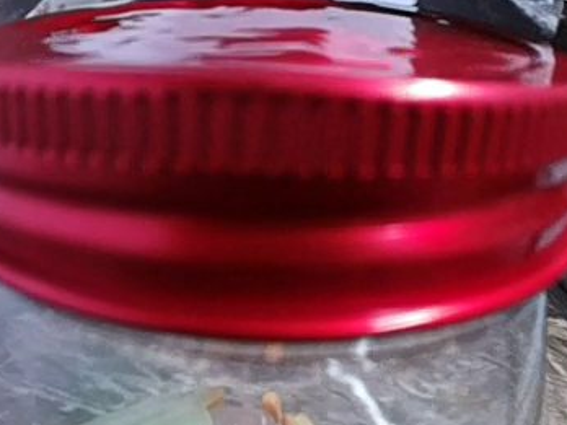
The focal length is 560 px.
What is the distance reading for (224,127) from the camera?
3.5 centimetres

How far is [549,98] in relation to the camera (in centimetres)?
3.9

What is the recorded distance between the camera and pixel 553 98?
0.040 metres

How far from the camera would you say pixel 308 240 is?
39mm

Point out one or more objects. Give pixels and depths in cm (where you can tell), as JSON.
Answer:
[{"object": "round red lid", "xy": [266, 157], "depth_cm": 3.6}, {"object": "clear glass jar", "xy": [250, 417]}]
